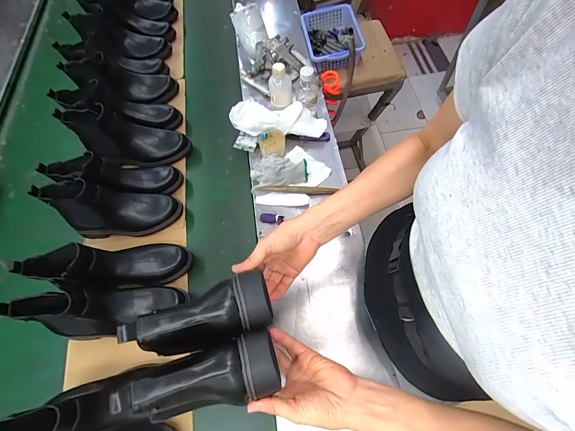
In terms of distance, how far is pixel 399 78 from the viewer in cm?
97.6

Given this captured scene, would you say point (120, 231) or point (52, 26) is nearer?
point (120, 231)

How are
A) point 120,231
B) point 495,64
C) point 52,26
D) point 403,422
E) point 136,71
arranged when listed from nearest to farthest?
1. point 495,64
2. point 403,422
3. point 120,231
4. point 136,71
5. point 52,26

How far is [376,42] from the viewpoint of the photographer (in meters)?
1.01

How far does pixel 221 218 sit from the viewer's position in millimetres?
742

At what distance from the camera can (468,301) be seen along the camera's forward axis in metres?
0.24

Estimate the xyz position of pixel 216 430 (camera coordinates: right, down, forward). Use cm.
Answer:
(-12.6, 38.5, 53.3)

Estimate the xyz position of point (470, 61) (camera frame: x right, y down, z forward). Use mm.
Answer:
(167, -141, 272)

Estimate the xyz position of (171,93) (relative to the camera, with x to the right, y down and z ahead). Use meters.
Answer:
(-0.358, -0.377, 0.923)

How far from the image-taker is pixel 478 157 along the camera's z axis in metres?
0.23

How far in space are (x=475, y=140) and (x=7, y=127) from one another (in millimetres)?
1254

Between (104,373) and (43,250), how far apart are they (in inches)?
13.52

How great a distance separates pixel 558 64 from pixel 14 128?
1272mm

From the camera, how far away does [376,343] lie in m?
0.56

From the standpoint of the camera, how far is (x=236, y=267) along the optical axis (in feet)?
1.30

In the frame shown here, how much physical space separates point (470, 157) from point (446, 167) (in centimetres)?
2.1

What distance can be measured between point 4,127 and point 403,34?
2.20 metres

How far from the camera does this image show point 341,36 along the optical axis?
3.071 ft

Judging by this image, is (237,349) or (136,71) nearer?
(237,349)

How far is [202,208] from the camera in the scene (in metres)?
0.76

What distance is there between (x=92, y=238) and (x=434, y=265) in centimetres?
76.5

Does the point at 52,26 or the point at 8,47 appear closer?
the point at 8,47

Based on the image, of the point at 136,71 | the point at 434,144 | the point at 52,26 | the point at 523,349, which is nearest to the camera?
the point at 523,349
